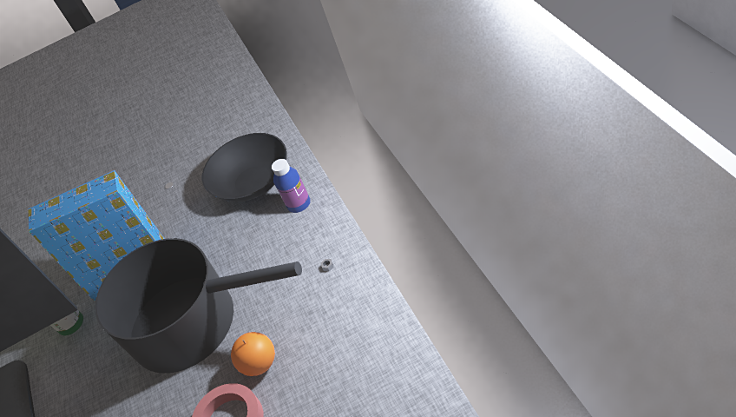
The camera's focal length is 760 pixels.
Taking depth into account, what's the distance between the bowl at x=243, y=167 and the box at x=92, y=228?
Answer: roughly 0.35 meters
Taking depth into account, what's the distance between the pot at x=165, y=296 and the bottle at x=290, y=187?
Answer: roughly 0.30 meters
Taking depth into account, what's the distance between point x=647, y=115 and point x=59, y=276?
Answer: roughly 1.14 meters
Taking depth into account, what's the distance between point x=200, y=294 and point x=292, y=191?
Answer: roughly 0.28 meters
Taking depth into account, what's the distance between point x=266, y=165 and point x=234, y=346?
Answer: roughly 0.46 meters
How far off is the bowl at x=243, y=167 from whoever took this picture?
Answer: About 1.56 meters.
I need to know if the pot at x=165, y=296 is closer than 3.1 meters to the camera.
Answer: yes
